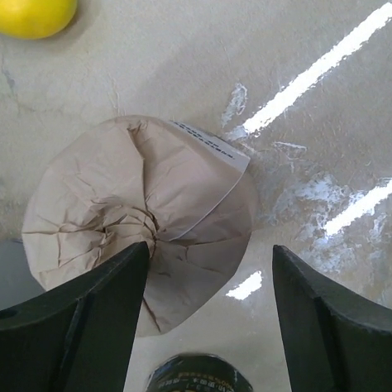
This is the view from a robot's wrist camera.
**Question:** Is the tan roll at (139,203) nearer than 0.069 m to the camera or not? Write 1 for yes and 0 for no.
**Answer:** 0

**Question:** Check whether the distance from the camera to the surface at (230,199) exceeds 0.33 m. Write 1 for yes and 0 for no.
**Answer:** 0

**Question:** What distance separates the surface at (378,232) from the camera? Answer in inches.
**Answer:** The depth is 8.8 in.

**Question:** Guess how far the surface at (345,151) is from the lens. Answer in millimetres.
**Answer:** Maybe 221 mm.

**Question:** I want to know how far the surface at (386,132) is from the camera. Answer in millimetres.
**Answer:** Looks like 211 mm.

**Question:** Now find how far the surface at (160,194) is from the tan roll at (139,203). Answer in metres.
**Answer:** roughly 0.011 m

